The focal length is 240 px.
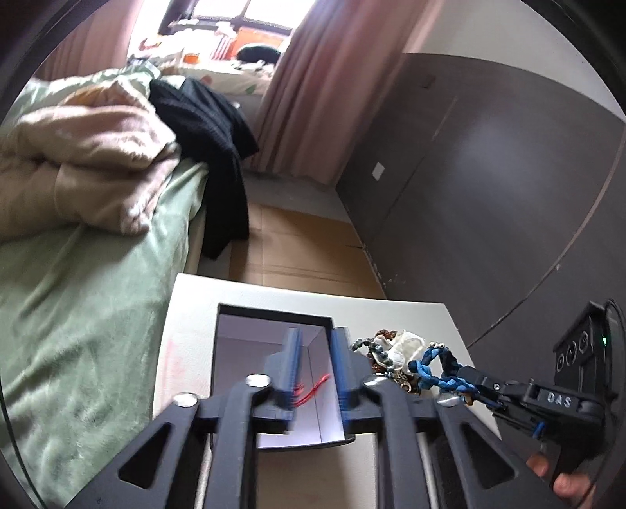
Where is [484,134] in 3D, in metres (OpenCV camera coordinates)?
(0.630, -0.511, 0.618)

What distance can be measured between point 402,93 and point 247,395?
154.7cm

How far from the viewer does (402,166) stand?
1.065m

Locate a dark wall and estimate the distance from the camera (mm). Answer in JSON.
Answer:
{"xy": [489, 196], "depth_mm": 625}

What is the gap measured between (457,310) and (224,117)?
1.133 meters

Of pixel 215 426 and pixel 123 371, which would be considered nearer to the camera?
pixel 215 426

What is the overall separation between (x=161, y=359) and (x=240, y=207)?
2.274 ft

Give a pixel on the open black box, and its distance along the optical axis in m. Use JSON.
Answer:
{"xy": [270, 313], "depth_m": 0.204}

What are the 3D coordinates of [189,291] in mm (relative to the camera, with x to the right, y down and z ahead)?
(-141, 21, 247)

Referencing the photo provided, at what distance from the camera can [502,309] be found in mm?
555

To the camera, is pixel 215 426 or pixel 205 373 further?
pixel 205 373

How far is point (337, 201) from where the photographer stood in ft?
5.324

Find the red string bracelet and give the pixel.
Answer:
(313,392)

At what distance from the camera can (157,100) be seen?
34.0 cm

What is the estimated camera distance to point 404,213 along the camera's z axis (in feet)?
3.385

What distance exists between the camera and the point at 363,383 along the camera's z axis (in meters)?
0.085

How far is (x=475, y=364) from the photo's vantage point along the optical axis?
60.5cm

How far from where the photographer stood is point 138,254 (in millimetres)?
250

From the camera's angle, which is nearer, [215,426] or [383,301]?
[215,426]

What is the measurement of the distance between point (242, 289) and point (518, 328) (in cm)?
71.6
